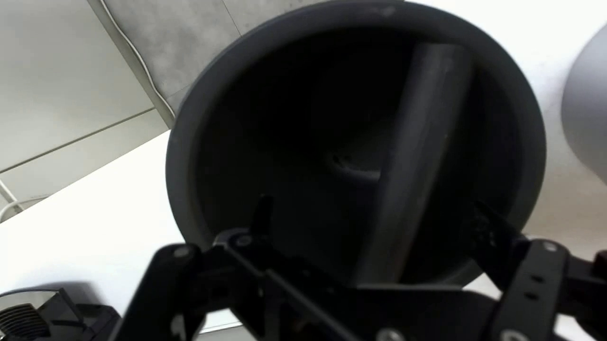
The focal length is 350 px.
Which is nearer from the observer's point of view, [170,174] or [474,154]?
[170,174]

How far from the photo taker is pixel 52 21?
1043mm

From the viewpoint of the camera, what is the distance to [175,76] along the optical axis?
1.31 metres

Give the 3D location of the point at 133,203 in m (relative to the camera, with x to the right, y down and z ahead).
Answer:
(-0.207, 0.038, 0.419)

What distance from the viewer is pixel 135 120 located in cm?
118.5

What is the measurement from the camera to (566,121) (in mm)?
255

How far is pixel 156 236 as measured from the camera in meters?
0.43

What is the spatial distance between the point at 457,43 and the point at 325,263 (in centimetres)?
15.1

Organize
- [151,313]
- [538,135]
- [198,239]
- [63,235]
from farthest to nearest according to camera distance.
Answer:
[63,235], [198,239], [538,135], [151,313]

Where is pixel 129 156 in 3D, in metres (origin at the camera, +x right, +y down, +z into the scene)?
(-0.198, -0.018, 0.390)

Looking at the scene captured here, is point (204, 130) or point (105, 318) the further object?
point (105, 318)

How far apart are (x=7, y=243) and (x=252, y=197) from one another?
51.8 cm

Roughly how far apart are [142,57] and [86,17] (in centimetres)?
20.6

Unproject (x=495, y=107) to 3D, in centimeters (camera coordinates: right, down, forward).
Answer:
(8.9, -3.0, 16.4)

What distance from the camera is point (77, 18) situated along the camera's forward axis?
112.6 centimetres

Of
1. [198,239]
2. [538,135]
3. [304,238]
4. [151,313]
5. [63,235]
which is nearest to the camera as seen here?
[151,313]

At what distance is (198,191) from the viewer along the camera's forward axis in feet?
0.56

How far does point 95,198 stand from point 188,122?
35.7 cm

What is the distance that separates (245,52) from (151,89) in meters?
1.33

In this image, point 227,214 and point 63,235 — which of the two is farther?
point 63,235

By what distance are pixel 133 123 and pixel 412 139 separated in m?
1.21

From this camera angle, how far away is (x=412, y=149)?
0.16 meters

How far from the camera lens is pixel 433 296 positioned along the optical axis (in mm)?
94
